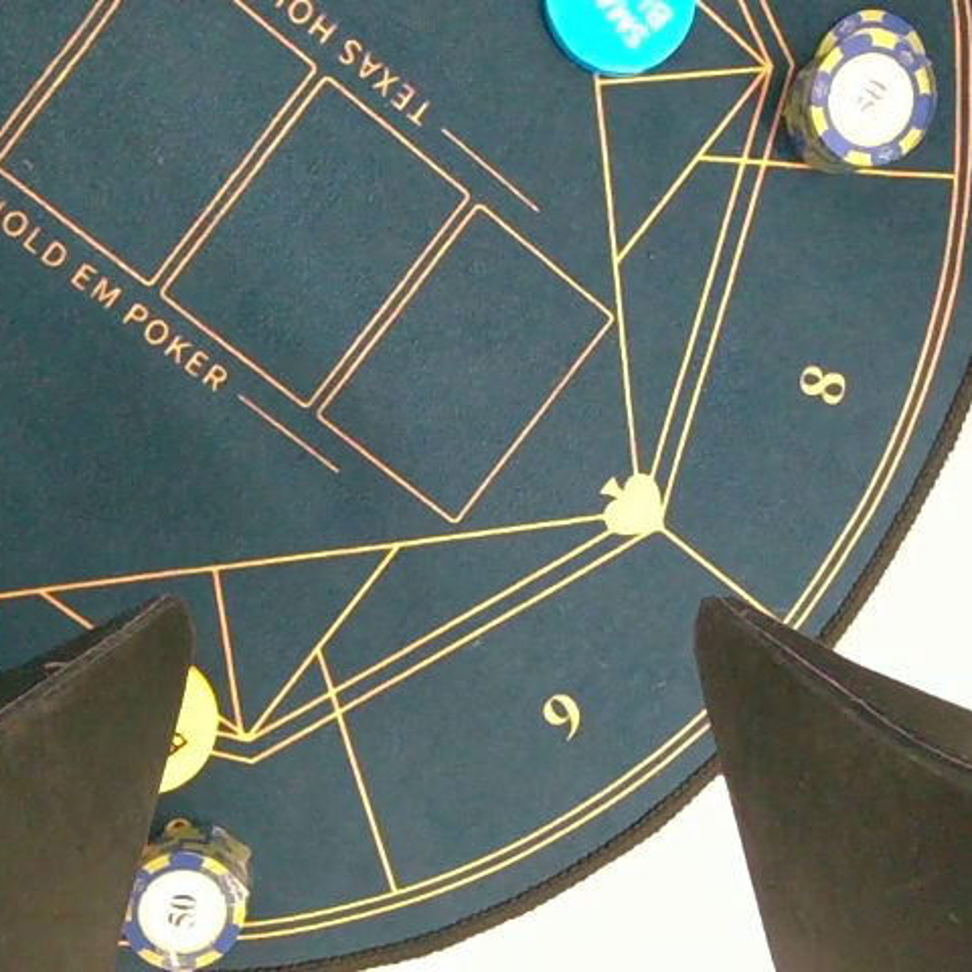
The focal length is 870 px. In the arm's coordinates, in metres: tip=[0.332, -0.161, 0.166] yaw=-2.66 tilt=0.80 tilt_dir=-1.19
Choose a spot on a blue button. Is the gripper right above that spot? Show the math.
Blue button: at (614, 41)
Spot straight below the gripper: (404, 517)
Error right in the image ≈ 0.067 m
Error up in the image ≈ 0.157 m
Image right, in the arm's axes = (cos(yaw), sin(yaw)) = (cos(-2.66), sin(-2.66)) = (-0.886, -0.463)
Image up, in the arm's axes = (-sin(yaw), cos(yaw)) = (0.463, -0.886)
Move = error right * image right + error up * image up = 0.067 * (-0.886, -0.463) + 0.157 * (0.463, -0.886) = (0.013, -0.170) m
New position = tip + move = (0.332, -0.161) + (0.013, -0.170) = (0.345, -0.331) m
Distance to move = sqrt(0.013^2 + (-0.170)^2) = 0.170 m
Lined up (within 0.02 m)? 0.170 >= 0.02, so no
